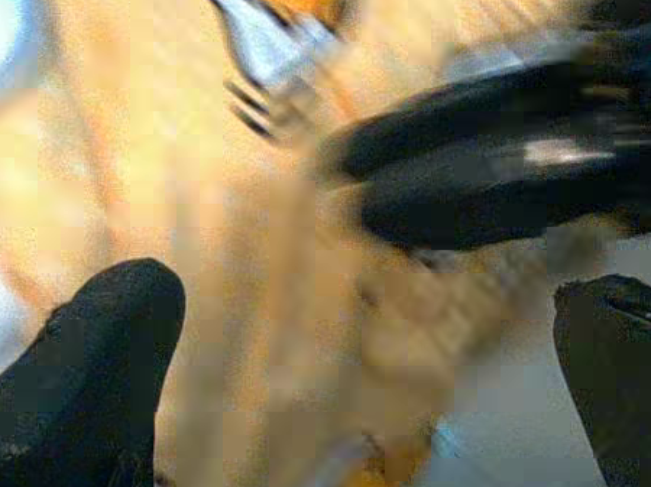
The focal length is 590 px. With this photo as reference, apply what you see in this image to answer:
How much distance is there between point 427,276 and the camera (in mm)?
433

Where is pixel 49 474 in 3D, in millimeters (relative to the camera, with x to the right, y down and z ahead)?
(-28, 24, 60)

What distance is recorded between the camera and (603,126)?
0.132m

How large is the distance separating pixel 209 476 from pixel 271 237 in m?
0.169

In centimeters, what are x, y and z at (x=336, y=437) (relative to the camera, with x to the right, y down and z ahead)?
(0.9, 16.1, 49.0)

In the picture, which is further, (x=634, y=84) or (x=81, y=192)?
(x=81, y=192)

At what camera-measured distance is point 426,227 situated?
0.144m

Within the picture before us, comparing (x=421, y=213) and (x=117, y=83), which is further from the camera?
(x=117, y=83)

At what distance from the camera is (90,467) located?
6.7 cm

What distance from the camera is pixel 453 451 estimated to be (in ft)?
2.774

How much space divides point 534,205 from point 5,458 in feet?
0.379

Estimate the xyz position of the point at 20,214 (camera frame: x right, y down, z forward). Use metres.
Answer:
(-0.142, -0.013, 0.275)

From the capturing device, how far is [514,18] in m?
0.419

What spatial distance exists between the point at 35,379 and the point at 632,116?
0.421ft

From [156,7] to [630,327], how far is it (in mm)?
370

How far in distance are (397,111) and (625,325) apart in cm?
10.6

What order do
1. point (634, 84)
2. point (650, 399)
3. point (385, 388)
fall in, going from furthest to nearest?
point (385, 388) > point (634, 84) > point (650, 399)

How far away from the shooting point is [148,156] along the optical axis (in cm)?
30.1

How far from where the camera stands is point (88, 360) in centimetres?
6.7

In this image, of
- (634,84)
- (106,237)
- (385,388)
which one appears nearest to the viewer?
(634,84)

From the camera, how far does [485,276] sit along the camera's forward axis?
0.485 m

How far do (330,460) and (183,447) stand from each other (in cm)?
19.6

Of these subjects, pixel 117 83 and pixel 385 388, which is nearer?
pixel 117 83
